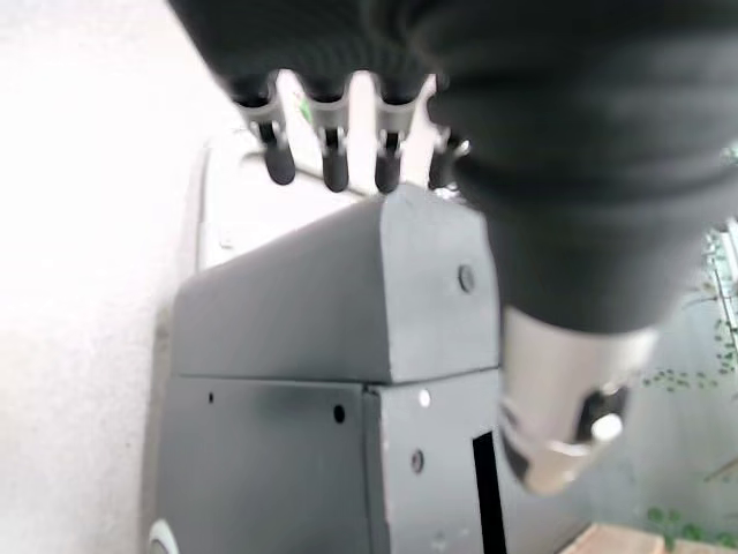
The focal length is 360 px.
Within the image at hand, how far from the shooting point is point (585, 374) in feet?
0.251

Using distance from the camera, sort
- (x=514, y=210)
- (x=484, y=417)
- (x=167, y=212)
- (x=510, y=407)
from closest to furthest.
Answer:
(x=514, y=210) < (x=510, y=407) < (x=484, y=417) < (x=167, y=212)

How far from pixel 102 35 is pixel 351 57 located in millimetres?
725

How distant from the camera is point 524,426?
0.093 m

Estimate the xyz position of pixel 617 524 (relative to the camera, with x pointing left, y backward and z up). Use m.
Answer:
(-0.288, -0.433, -0.270)

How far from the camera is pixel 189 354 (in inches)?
15.54

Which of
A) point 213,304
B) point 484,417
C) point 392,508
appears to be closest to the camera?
point 392,508

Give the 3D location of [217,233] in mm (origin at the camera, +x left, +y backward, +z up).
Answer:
(240, -547, 99)

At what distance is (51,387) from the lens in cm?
41.6

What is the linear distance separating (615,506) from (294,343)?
1.461 feet

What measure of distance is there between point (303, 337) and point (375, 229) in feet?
0.305

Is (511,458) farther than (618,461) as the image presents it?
No

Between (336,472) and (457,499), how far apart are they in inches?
3.04

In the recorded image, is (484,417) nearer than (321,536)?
No

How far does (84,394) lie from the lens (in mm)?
434

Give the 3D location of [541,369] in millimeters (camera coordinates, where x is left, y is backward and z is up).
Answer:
(-37, -81, -16)

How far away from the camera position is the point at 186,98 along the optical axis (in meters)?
0.619

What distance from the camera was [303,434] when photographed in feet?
0.771

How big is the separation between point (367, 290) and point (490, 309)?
131 mm

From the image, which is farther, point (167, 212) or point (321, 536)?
point (167, 212)

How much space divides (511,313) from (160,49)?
30.98 inches

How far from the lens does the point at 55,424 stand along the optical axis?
41.0cm

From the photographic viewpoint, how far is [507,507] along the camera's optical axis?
26.6 centimetres
